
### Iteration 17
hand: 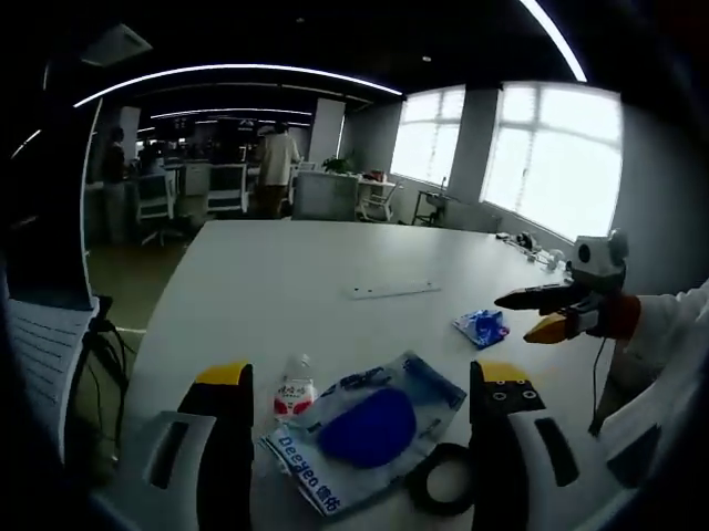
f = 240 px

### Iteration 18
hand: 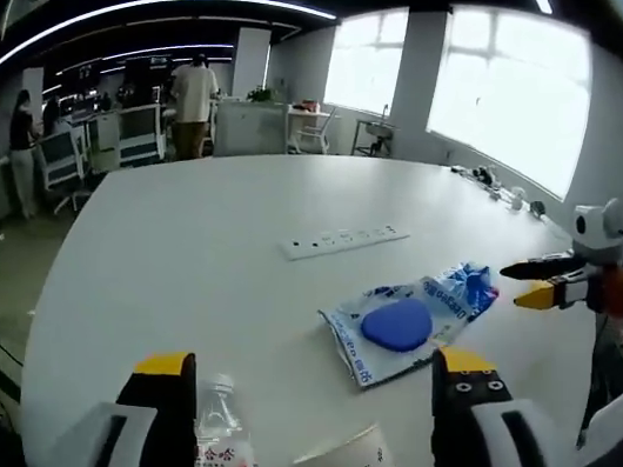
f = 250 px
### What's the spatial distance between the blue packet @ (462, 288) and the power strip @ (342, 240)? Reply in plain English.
Between the blue packet @ (462, 288) and the power strip @ (342, 240), the distance is 23.5 centimetres.

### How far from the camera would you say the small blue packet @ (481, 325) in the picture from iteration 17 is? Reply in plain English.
The small blue packet @ (481, 325) in the picture from iteration 17 appears at a camera distance of 47.6 centimetres.

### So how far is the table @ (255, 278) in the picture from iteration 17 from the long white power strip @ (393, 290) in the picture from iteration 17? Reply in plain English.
The distance separating the table @ (255, 278) in the picture from iteration 17 and the long white power strip @ (393, 290) in the picture from iteration 17 is roughly 35.4 centimetres.

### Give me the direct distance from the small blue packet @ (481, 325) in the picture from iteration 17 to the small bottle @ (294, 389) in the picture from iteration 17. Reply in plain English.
Measured in 3D, the distance from the small blue packet @ (481, 325) in the picture from iteration 17 to the small bottle @ (294, 389) in the picture from iteration 17 is 42.9 centimetres.

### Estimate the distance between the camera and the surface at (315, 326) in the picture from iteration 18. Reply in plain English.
The surface at (315, 326) in the picture from iteration 18 lies at roughly 28.8 centimetres from the camera.

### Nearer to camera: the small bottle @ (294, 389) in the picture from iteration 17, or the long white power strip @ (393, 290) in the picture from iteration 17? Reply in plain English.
Comparing the small bottle @ (294, 389) in the picture from iteration 17 with the long white power strip @ (393, 290) in the picture from iteration 17, the nearer to the camera is the small bottle.

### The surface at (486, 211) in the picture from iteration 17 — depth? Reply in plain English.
The distance from the camera to the surface at (486, 211) in the picture from iteration 17 comes out to 253.4 centimetres.

